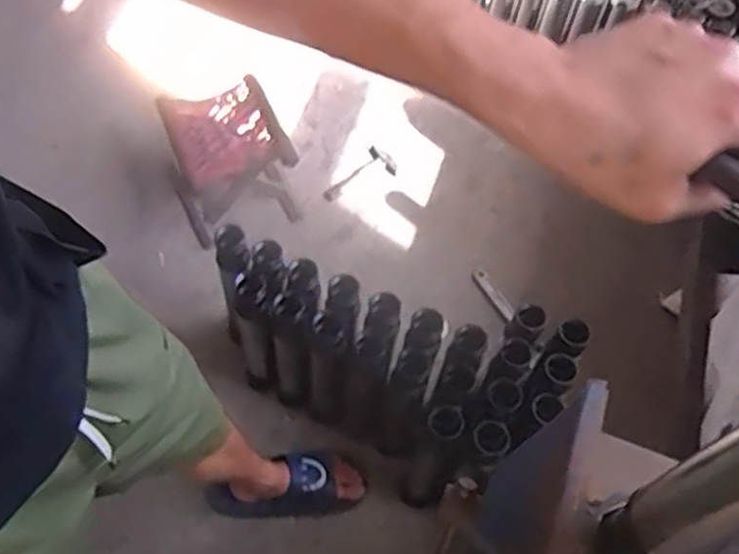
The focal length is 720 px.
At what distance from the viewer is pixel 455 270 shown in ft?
5.710

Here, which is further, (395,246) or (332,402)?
(395,246)

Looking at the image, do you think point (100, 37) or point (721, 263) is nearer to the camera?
point (721, 263)

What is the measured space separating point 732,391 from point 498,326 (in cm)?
49.3

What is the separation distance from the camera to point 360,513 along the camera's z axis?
1.409 metres

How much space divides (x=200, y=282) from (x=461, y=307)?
0.618 metres

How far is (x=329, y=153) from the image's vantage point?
6.304 ft

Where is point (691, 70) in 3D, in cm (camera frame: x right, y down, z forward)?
(14.8, -9.5, 34.1)

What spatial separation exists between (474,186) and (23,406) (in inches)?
58.60

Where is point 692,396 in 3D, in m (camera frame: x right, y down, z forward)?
(0.648, 0.240, 1.486)

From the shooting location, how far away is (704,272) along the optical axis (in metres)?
1.561

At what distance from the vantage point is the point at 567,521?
0.518m

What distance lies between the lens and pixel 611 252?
5.581ft

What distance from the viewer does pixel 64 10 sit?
219.5cm

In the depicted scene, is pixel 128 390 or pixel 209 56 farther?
pixel 209 56

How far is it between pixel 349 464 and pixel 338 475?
0.036m

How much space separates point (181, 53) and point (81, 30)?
30.7 centimetres

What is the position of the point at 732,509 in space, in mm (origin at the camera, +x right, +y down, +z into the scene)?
(216, 138, 440)

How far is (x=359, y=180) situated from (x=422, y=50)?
5.099ft

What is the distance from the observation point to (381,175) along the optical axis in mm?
1892

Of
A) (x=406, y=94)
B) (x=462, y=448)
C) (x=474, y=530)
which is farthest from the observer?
(x=406, y=94)

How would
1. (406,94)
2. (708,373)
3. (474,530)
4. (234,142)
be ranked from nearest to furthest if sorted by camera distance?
(474,530)
(708,373)
(234,142)
(406,94)

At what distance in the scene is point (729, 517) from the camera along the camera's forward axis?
445 mm
